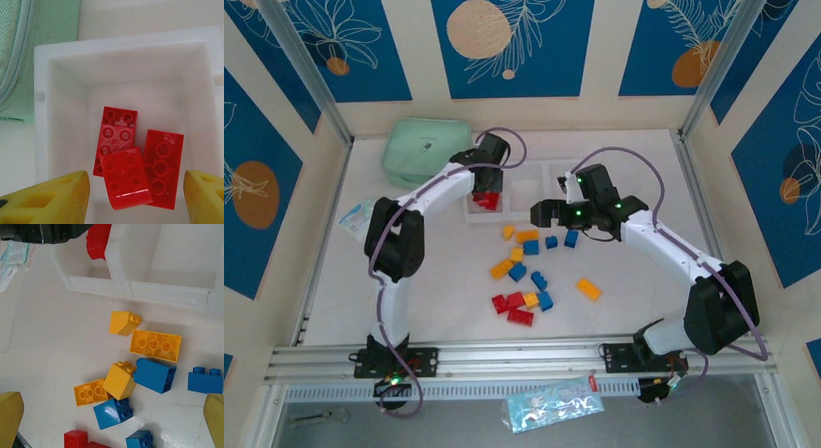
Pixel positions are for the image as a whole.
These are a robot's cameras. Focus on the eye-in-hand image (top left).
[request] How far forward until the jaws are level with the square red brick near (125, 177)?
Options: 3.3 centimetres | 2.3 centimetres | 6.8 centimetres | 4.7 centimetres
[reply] 3.3 centimetres
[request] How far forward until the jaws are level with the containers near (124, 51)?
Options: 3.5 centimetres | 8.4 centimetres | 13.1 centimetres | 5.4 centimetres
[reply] 5.4 centimetres
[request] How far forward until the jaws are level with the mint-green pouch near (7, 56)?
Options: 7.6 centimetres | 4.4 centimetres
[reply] 4.4 centimetres
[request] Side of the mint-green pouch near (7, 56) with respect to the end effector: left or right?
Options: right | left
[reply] left
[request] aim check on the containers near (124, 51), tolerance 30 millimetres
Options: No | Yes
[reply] No
